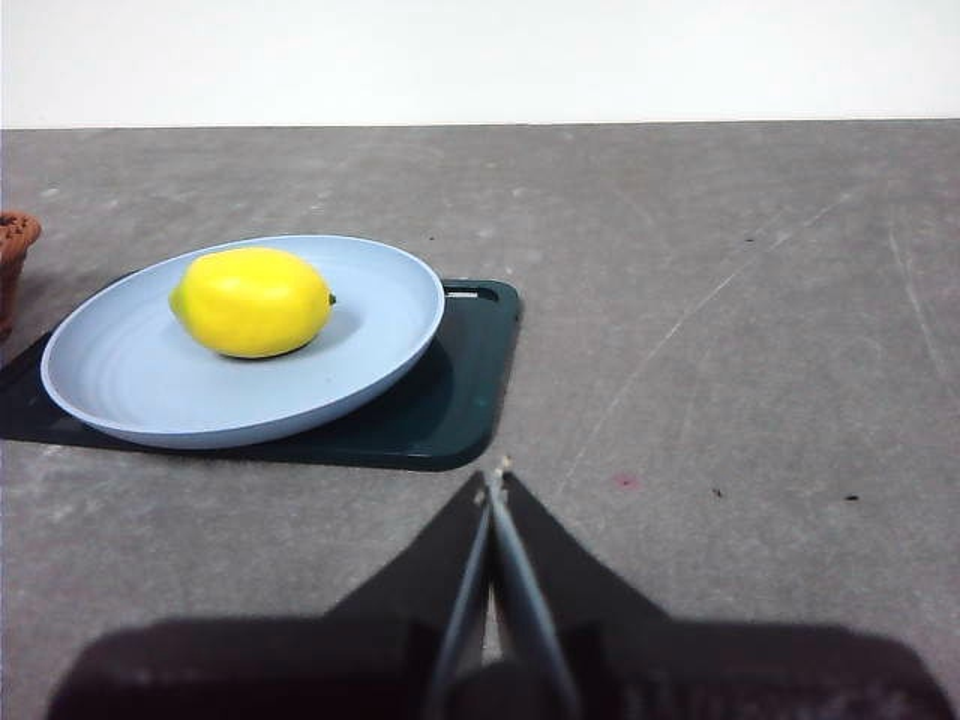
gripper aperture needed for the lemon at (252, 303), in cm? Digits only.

7.5

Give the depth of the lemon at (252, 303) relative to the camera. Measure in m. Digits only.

0.330

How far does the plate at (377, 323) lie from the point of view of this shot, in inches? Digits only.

14.9

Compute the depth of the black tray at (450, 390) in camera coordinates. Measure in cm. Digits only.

33.8

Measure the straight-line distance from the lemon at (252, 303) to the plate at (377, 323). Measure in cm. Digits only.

7.1

